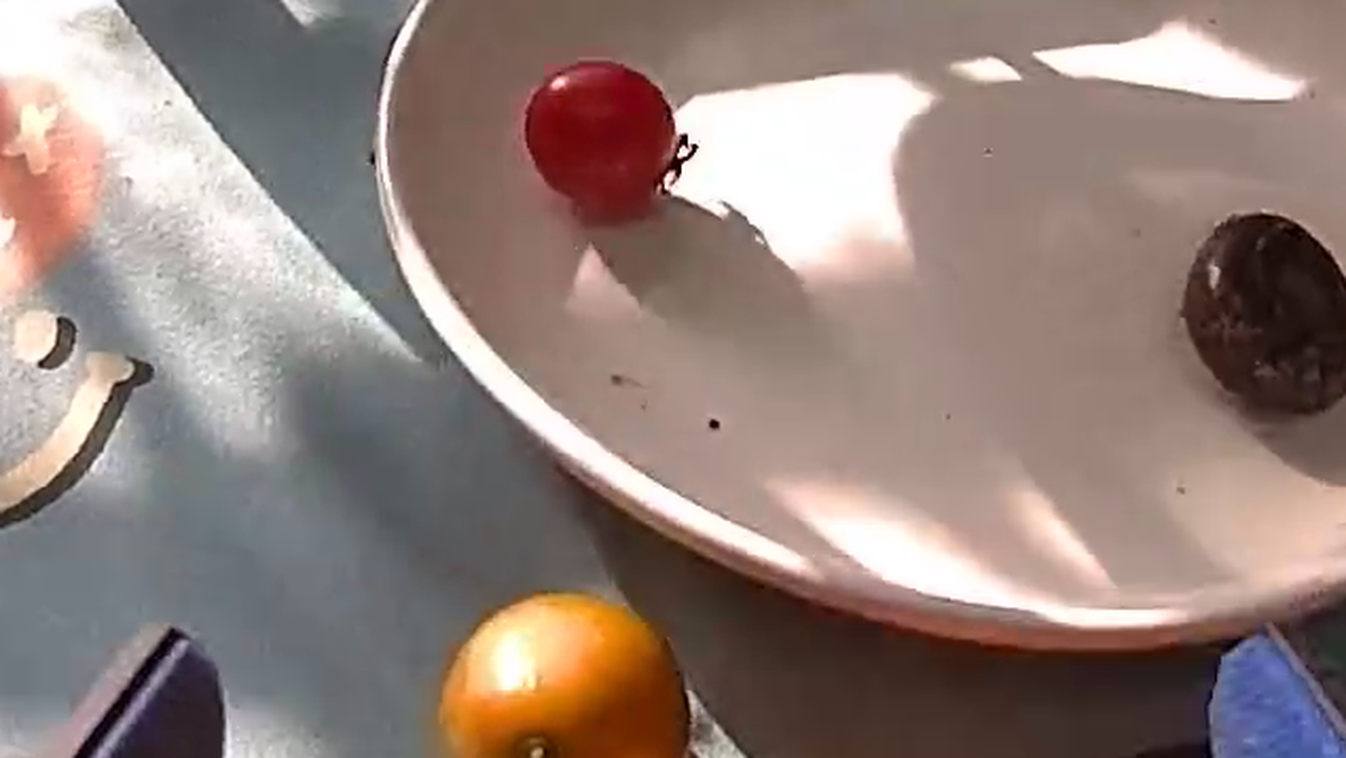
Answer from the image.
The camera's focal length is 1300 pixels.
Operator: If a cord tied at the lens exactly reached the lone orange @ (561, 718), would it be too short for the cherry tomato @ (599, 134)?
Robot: yes
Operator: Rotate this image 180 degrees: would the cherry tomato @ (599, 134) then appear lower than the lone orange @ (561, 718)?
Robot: yes
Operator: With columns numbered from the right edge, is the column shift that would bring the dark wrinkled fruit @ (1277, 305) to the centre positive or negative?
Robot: positive
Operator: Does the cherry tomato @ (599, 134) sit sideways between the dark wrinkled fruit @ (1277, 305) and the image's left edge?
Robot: yes
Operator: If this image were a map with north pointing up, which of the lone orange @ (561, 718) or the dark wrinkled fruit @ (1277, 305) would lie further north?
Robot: the dark wrinkled fruit
